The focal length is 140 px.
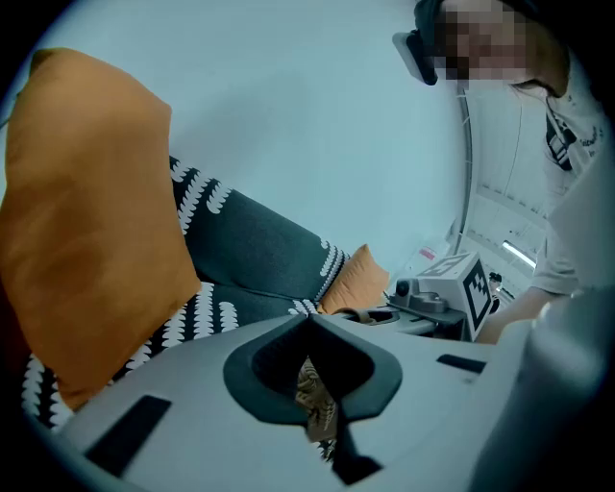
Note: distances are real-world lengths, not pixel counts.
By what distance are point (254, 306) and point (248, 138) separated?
1.881ft

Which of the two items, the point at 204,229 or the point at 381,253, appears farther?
the point at 381,253

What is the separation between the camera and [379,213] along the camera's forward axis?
34.90 inches

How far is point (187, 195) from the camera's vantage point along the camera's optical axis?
1.073 ft

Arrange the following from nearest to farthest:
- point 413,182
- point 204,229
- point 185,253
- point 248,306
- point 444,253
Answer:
point 185,253
point 204,229
point 248,306
point 413,182
point 444,253

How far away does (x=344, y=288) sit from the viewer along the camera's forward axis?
0.705 metres

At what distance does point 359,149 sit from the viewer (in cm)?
60.9

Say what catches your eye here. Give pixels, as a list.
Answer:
- strap [316, 395]

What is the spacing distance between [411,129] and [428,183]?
572 mm

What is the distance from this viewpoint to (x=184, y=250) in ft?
1.012

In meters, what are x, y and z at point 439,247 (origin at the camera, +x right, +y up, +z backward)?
(1.481, -0.018, -1.317)

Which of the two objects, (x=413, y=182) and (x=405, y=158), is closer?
(x=405, y=158)

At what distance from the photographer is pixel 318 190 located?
0.614 meters

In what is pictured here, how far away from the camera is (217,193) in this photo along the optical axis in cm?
38.2

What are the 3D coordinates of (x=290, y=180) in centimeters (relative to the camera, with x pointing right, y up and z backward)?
(-6.8, 25.6, -53.6)

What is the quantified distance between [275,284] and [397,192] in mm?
970

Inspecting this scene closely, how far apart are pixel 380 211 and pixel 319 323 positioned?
95.4cm

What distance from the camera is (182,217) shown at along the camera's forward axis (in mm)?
331
